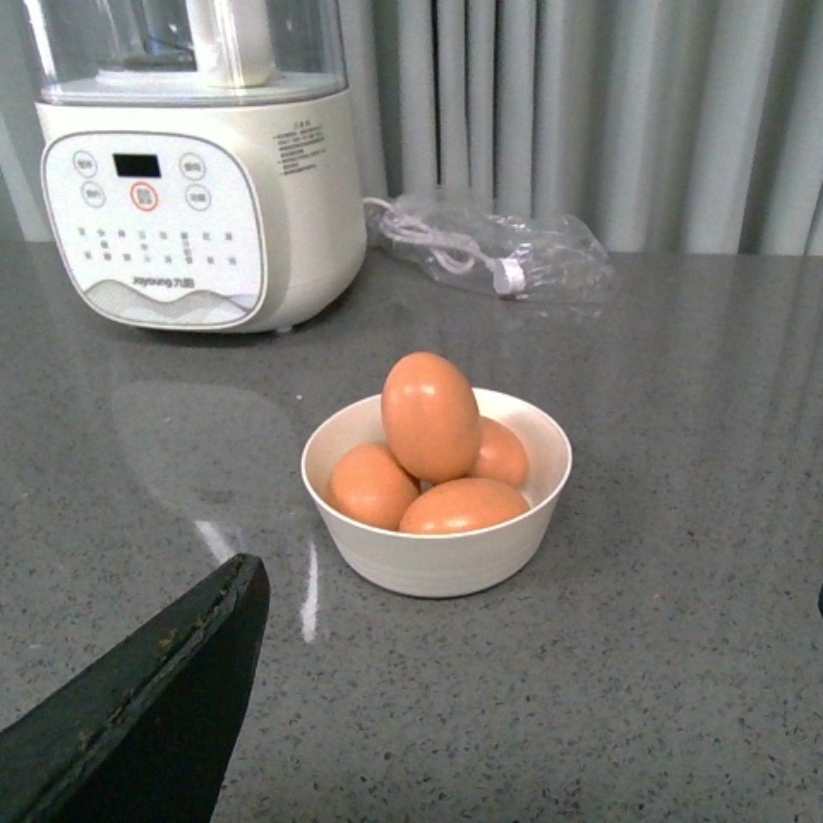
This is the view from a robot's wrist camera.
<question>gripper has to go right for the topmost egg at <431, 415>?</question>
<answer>no</answer>
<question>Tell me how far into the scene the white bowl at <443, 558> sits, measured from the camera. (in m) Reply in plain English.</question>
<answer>The white bowl at <443, 558> lies at roughly 0.266 m from the camera.</answer>
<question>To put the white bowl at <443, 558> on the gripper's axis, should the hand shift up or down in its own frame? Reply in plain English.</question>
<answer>In the gripper's own frame, pointing straight at the white bowl at <443, 558> requires the gripper to move down.</answer>
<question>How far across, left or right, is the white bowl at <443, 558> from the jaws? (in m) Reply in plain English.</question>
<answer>Seen from the wrist camera, the white bowl at <443, 558> is offset from the fingertips by 0.021 m to the left.</answer>
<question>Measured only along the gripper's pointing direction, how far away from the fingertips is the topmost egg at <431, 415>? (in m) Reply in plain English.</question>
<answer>The topmost egg at <431, 415> lies ahead of the gripper tips, along the gripper axis, by 0.175 m.</answer>
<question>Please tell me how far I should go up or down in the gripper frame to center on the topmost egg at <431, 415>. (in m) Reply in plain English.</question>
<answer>The gripper's vertical error to the topmost egg at <431, 415>, expressed in its own frame, is 0.073 m down.</answer>
